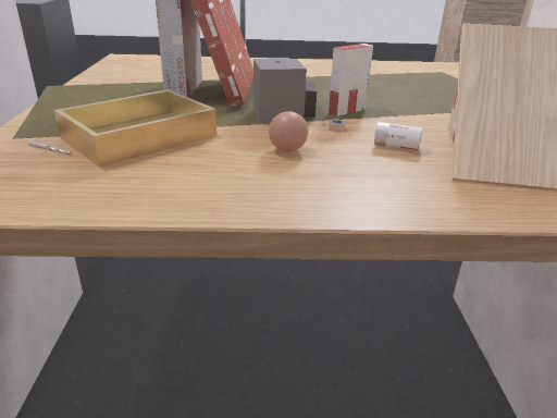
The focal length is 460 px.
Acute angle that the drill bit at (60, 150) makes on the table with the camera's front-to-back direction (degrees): 67 degrees
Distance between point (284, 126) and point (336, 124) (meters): 0.11 m
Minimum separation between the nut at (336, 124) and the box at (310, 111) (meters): 0.04 m
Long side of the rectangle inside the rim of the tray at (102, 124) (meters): 0.13 m
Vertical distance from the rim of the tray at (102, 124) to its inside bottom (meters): 0.03 m
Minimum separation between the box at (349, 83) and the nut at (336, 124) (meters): 0.04 m
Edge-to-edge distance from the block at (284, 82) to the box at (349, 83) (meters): 0.04 m
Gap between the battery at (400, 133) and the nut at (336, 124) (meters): 0.05 m
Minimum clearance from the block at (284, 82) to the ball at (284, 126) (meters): 0.07 m
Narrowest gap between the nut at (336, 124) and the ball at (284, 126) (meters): 0.07 m
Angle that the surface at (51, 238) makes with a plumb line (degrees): 0 degrees
